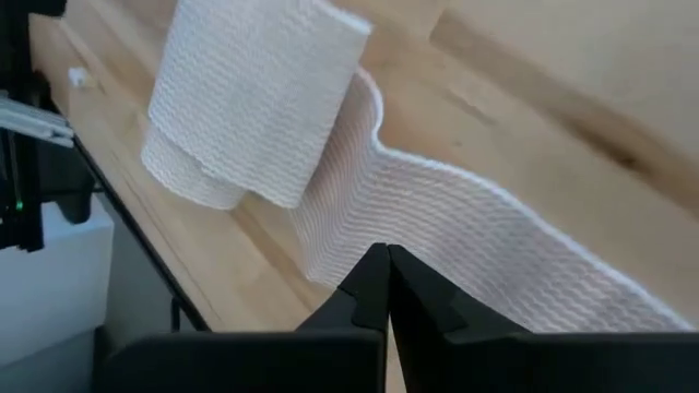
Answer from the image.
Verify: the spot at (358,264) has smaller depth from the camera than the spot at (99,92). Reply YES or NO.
YES.
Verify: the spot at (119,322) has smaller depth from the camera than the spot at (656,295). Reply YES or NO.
NO.
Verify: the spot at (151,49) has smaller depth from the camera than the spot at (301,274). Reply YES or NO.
NO.
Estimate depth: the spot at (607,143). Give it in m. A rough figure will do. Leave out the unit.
0.09
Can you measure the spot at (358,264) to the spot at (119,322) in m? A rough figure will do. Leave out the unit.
3.26
